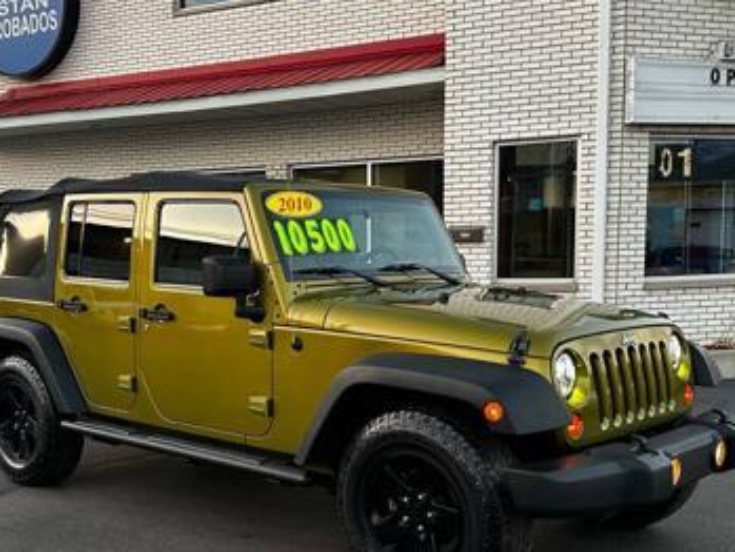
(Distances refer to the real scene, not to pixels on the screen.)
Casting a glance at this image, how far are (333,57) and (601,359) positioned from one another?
28.8 ft

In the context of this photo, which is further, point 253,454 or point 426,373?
point 253,454

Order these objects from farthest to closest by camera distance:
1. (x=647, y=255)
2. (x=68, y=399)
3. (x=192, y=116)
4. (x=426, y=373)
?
(x=192, y=116)
(x=647, y=255)
(x=68, y=399)
(x=426, y=373)

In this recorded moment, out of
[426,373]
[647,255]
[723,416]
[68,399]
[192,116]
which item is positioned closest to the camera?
[426,373]

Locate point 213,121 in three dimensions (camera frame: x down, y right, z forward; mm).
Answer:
(-2172, -2177, 13538)

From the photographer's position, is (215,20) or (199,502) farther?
(215,20)

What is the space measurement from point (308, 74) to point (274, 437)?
25.4 feet

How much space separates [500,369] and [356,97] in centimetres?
831

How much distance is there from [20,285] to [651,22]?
7.22 metres

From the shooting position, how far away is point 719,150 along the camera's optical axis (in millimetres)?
10807

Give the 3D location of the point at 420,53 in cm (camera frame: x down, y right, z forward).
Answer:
(-254, 59, 1128)

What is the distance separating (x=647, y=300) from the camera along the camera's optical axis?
10616 mm

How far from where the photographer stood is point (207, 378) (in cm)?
481

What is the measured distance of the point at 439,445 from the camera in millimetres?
3824

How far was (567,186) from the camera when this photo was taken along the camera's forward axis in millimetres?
10687

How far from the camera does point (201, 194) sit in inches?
197

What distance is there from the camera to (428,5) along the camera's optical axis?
12010 millimetres

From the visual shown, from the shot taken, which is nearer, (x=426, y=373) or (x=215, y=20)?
(x=426, y=373)

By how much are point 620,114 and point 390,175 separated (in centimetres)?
315

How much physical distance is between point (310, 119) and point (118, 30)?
3.73 metres

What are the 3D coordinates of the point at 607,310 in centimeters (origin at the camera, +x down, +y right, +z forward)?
(17, 114, 466)

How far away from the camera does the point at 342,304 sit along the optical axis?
4389 millimetres

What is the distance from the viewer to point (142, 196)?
17.4ft
